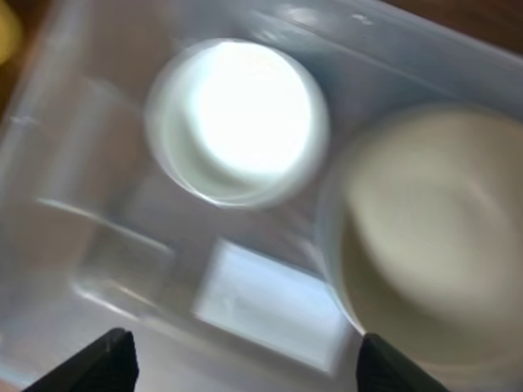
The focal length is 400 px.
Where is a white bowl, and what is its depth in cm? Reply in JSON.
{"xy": [238, 123], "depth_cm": 32.1}
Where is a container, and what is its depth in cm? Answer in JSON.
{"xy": [93, 250], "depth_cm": 35.4}
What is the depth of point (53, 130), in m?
0.244
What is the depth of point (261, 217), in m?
0.347
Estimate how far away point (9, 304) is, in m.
0.265
